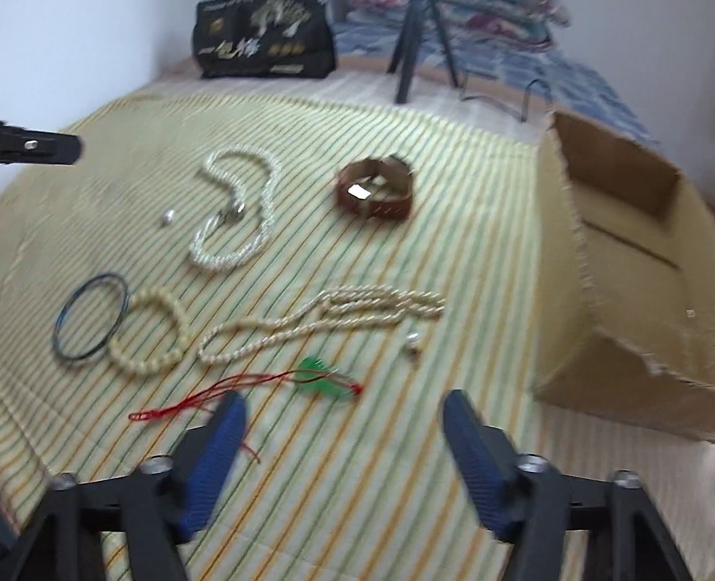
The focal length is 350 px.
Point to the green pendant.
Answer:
(316,366)

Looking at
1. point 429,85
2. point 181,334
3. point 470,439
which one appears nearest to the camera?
point 470,439

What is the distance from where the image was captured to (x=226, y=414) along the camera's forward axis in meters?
0.09

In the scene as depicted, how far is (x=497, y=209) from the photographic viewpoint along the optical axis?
24.9 cm

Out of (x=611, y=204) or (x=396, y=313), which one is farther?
(x=611, y=204)

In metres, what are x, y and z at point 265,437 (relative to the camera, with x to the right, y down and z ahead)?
(-0.041, 0.066, 0.145)

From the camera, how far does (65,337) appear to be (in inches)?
6.68

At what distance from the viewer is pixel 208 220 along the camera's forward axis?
233 millimetres

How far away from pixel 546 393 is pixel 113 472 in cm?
21.9

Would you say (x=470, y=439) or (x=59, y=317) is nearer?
(x=470, y=439)

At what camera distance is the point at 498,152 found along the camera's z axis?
0.31m

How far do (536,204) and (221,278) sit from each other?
0.24 m

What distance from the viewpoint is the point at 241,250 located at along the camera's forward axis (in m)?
0.21

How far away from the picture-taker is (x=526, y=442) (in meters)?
0.14

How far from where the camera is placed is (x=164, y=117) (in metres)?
0.36

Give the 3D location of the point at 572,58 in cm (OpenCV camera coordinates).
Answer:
(95.1, -102.5, 106.2)

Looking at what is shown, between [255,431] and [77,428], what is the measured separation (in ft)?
0.35

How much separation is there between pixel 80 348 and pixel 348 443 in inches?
6.82
